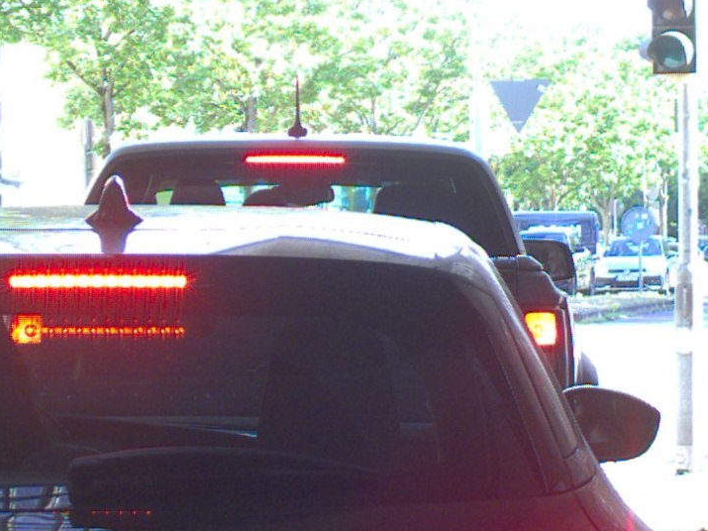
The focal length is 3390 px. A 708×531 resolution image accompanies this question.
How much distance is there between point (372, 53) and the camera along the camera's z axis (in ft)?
256

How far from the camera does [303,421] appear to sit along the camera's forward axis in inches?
180

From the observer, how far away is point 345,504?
173 inches

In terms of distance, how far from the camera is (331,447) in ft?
14.9

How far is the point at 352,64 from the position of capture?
7837cm

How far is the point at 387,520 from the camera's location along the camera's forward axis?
15.0 ft

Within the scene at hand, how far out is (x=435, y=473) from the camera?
448 cm

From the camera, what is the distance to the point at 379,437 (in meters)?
4.67

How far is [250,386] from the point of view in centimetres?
469
